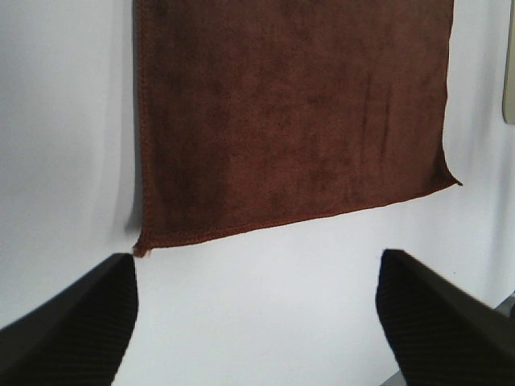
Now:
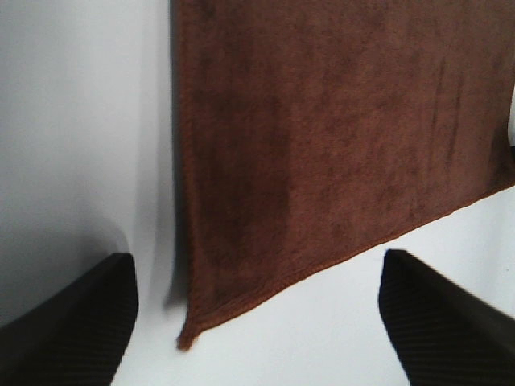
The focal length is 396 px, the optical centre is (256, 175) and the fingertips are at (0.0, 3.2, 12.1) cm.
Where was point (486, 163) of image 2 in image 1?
[421, 167]
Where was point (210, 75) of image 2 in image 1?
[163, 58]
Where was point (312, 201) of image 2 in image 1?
[251, 169]
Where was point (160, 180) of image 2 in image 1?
[123, 133]
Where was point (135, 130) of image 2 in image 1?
[105, 91]
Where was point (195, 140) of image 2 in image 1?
[150, 103]
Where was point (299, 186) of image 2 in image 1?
[239, 154]
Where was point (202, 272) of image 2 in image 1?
[156, 204]
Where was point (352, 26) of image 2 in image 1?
[283, 36]
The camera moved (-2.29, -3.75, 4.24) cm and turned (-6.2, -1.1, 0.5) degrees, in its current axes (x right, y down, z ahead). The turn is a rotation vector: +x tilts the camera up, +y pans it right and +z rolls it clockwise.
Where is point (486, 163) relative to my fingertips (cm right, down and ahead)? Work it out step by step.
Same point in image 1: (421, 167)
Lens distortion: small
With the camera's turn undone = (421, 167) rotated by (6.2, 1.1, -0.5) degrees = (431, 122)
Shift in x = 431 - 486 = -55 px
Pixels from centre = 431 - 256 = 175 px
Depth = (focal length * move right - pixels from centre * move ahead) / shift = (396 * (-2.29) - 175 * 4.24) / (-55) = (-906.84 - 742) / (-55) = -1648.84 / (-55) = 30.0 cm
Right of the camera ~ 17.2 cm
Down from the camera ~ -0.9 cm
From the fingertips = (right, down, depth) - fingertips = (17.2, -0.9, 30.0) - (0.0, 3.2, 12.1) = (17.2, -4.1, 17.9) cm
Between the fingers? no
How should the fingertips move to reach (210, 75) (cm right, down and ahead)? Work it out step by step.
Same point in image 1: (163, 58)
Lens distortion: small
With the camera's turn undone = (163, 58) rotated by (6.2, 1.1, -0.5) degrees = (166, 11)
Shift in y = 11 - 75 = -64 px
Pixels from centre = 11 - 175 = -164 px
Depth = (focal length * move down - pixels from centre * move ahead) / shift = (396 * (-3.75) - (-164) * 4.24) / (-64) = (-1485 - (-695.36)) / (-64) = -789.64 / (-64) = 12.3 cm
Right of the camera = (x - centre x) * depth / focal length = (210 - 256) * 12.3 / 396 = -1.4 cm
Down from the camera = (y - centre y) * depth / focal length = (75 - 175) * 12.3 / 396 = -3.1 cm
From the fingertips = (right, down, depth) - fingertips = (-1.4, -3.1, 12.3) - (0.0, 3.2, 12.1) = (-1.4, -6.3, 0.2) cm
Between the fingers? no
